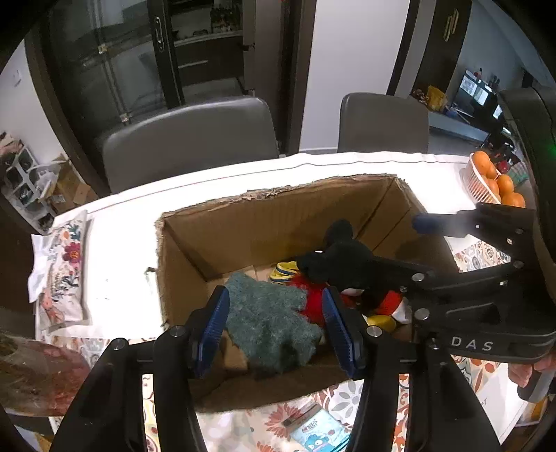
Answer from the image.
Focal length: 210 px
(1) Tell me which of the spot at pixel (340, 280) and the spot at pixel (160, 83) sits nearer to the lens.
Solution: spot at pixel (340, 280)
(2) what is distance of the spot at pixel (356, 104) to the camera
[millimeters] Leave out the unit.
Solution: 417
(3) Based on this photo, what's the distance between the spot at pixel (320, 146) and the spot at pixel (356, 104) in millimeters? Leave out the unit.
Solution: 1079
